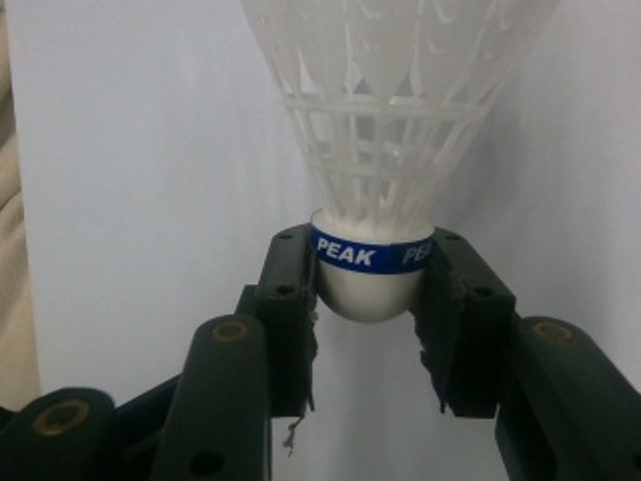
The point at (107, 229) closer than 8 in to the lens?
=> yes
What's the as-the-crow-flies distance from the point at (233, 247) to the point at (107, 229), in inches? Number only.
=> 1.7
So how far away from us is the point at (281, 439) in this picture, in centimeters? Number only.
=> 15.1
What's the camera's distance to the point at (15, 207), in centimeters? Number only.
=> 19.3
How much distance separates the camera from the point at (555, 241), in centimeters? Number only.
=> 14.5
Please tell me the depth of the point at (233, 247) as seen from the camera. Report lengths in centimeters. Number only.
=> 14.4
